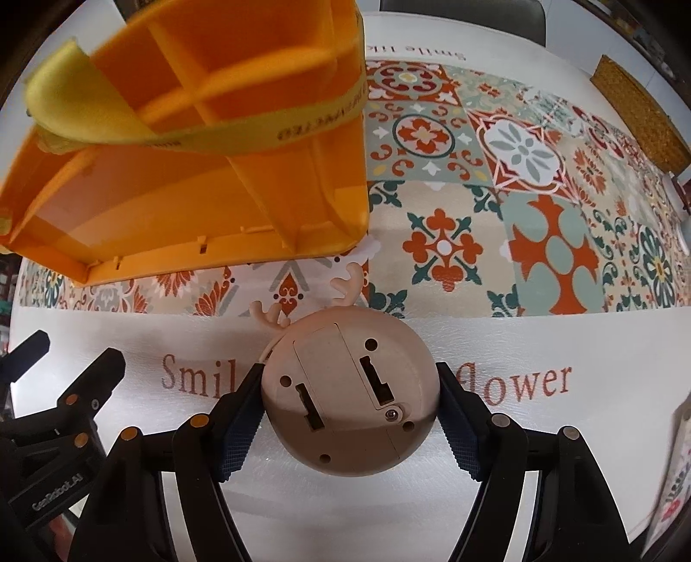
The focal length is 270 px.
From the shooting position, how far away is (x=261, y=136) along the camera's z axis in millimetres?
61

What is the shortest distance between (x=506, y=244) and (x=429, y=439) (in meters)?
0.13

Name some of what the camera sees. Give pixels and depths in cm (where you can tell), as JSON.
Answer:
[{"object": "box", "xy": [186, 182], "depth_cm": 9.2}, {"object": "cloth", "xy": [540, 225], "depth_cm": 15.0}, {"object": "toy", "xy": [350, 394], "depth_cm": 9.0}, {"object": "brown woven mat", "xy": [639, 113]}]

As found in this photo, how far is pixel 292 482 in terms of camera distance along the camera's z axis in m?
0.12

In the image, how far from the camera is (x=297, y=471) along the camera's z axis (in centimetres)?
12.6

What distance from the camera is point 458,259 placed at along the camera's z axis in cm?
14.9

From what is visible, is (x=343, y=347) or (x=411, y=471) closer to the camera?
(x=343, y=347)

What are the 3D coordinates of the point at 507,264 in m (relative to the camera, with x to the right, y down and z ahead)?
(0.099, -0.021, 0.146)

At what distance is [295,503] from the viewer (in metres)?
0.12

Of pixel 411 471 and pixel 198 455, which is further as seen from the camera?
pixel 411 471

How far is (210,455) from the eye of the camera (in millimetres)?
62

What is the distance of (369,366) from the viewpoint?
0.09 meters

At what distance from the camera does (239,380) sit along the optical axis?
141mm

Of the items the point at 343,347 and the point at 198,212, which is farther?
the point at 198,212

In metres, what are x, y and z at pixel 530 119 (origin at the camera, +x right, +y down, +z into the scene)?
(0.187, -0.185, 0.180)

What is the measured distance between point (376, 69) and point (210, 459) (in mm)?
336

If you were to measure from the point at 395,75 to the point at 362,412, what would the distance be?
29.8 centimetres

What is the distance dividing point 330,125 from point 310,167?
0.079 ft
